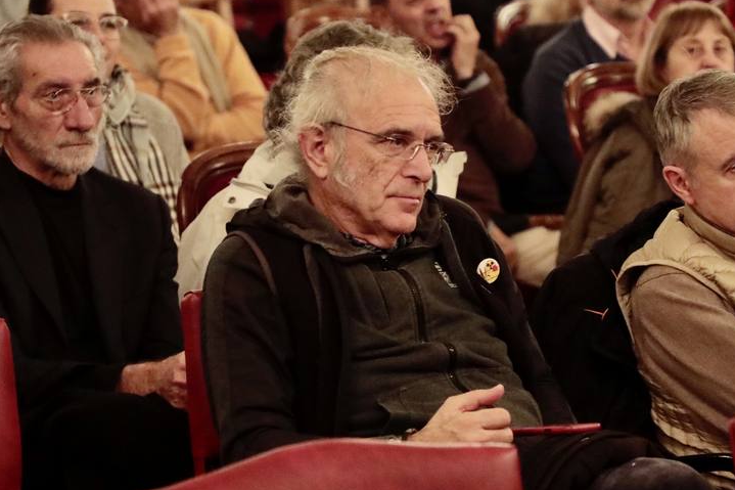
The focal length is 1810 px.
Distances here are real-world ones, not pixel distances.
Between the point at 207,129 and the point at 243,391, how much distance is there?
9.22 ft

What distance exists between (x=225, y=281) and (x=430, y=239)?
14.0 inches

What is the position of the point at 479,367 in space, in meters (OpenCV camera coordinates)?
(0.18, 0.19, 2.82)

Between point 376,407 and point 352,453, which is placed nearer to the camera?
point 352,453

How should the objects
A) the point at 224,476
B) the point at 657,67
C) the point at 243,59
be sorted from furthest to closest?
the point at 243,59 > the point at 657,67 > the point at 224,476

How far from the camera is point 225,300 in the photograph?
2661mm

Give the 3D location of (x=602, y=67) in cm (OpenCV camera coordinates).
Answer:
(67, -51, 514)

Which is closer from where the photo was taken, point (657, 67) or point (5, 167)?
point (5, 167)

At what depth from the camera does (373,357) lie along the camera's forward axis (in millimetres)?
2742

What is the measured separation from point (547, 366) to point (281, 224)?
1.69 feet

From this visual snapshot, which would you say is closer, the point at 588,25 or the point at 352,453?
the point at 352,453

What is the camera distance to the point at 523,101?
563 cm

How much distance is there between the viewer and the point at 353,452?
2076 millimetres

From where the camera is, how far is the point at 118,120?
4281mm

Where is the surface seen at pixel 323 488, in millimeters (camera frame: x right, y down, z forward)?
(-49, 273, 2043)

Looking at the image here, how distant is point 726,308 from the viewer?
2.91 metres

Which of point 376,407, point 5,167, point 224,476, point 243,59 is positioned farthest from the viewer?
point 243,59

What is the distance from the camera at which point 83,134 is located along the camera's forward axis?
3360 mm

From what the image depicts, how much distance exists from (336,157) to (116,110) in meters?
1.59

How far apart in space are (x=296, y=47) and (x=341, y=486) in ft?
5.30

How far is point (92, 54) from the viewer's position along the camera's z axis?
3546 mm

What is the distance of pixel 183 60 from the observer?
5380 millimetres

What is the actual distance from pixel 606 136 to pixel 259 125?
1537 mm
